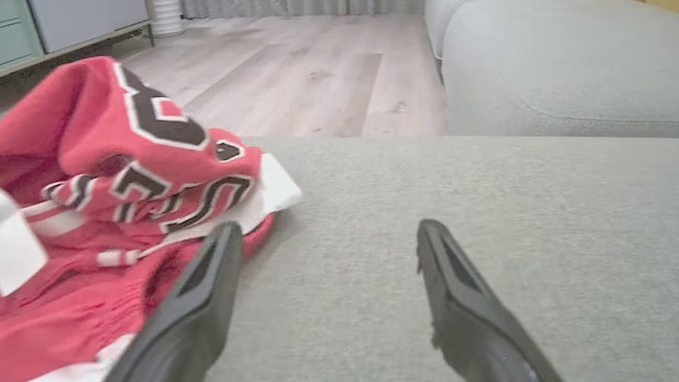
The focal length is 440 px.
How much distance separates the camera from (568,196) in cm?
29.8

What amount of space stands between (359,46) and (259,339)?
8.073 feet

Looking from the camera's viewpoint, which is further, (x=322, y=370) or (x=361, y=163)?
(x=361, y=163)

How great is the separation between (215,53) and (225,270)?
261.7cm

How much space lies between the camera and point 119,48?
8.897ft

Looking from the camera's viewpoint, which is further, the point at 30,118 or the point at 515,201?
the point at 515,201

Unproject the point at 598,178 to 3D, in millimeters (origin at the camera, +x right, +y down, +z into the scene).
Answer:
(187, -9, 320)

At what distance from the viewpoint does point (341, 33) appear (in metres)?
2.811

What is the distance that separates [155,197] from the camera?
0.708 feet

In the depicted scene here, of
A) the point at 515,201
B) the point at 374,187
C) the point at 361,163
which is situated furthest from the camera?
the point at 361,163

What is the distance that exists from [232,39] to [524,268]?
9.397 ft

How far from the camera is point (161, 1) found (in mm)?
2874

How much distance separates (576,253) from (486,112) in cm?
54.2

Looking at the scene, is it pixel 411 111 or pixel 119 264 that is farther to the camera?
pixel 411 111

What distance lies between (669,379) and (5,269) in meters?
0.289

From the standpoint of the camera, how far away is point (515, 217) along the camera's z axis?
11.02 inches

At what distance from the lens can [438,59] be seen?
181.8cm

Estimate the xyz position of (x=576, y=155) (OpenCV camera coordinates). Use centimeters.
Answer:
(19.2, -2.8, 36.1)

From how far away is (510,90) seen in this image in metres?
0.676

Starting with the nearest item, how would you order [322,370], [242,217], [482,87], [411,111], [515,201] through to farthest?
[322,370], [242,217], [515,201], [482,87], [411,111]

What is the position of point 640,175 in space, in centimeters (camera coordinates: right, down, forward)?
(22.0, -1.1, 32.2)

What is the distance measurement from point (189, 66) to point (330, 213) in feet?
7.170

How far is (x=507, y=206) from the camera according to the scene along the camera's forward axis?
0.292 meters
